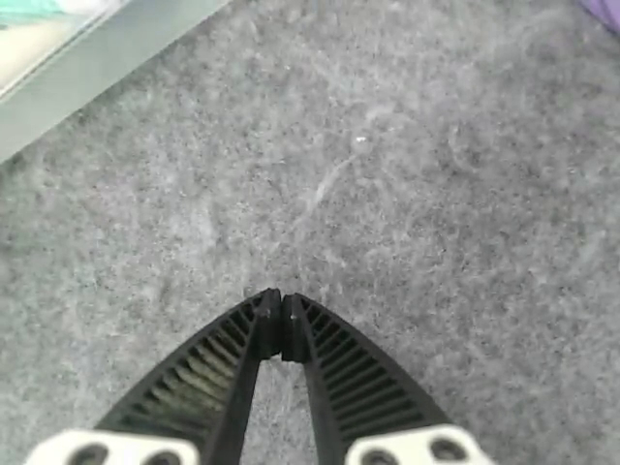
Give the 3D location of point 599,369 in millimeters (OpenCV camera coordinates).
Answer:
(88, 43, 138)

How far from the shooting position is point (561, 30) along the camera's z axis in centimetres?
15.5

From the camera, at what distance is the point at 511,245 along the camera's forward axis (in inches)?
5.68

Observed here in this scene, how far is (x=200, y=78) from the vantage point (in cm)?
15.3

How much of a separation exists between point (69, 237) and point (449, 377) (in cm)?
13.1

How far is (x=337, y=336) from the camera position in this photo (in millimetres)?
110

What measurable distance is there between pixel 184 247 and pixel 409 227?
0.244ft

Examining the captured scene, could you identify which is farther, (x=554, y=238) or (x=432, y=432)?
(x=554, y=238)

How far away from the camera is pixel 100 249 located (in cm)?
14.4

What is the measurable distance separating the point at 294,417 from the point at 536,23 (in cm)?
15.8

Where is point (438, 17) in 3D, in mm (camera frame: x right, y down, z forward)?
(42, -76, 156)

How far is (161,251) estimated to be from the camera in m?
0.14

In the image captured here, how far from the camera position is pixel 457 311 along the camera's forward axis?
0.14 meters

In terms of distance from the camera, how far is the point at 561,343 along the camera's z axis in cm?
14.0

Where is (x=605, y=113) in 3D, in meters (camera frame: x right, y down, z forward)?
(0.098, -0.041, 0.151)

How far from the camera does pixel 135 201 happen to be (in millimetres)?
146

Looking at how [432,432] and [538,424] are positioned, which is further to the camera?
[538,424]

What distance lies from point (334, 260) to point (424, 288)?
0.03 metres

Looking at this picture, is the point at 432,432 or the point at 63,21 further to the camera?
the point at 63,21

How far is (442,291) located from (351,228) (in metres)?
0.04

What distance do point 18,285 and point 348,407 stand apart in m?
0.12
